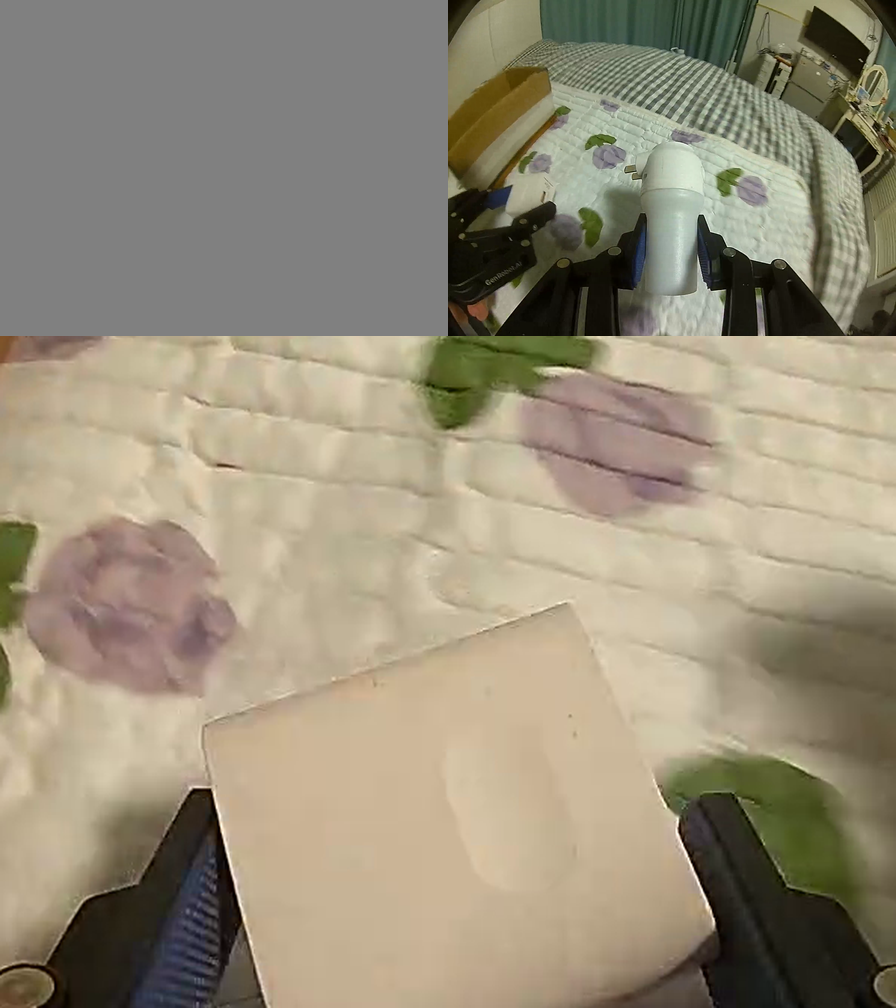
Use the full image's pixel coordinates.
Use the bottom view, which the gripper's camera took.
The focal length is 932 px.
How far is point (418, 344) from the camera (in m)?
0.214
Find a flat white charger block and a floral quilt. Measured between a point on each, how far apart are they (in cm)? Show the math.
Flat white charger block: pixel (459, 856), depth ≈ 9.7 cm
Floral quilt: pixel (648, 449), depth ≈ 20.3 cm
Difference in the image plane ≈ 7.1 cm
Depth difference = 20.3 - 9.7 = 10.6 cm
Straight-line distance = √(difference in the image plane² + depth difference²) = √(7.1² + 10.6²) = 12.8 cm
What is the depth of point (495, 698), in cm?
10.6
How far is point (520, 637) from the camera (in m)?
0.110
